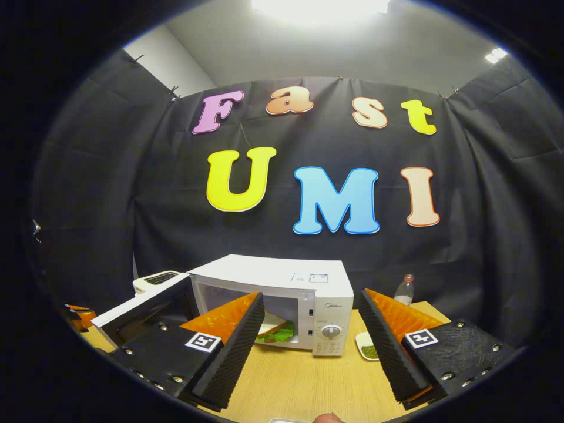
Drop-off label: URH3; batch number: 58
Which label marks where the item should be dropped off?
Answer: The item should be dropped off at the label URH3.
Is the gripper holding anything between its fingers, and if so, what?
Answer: No, nothing
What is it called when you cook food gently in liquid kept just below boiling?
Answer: Simmering
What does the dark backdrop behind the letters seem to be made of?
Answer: Black fabric
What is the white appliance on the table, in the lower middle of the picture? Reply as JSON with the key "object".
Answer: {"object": "microwave oven"}
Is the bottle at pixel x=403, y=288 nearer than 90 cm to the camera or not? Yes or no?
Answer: yes
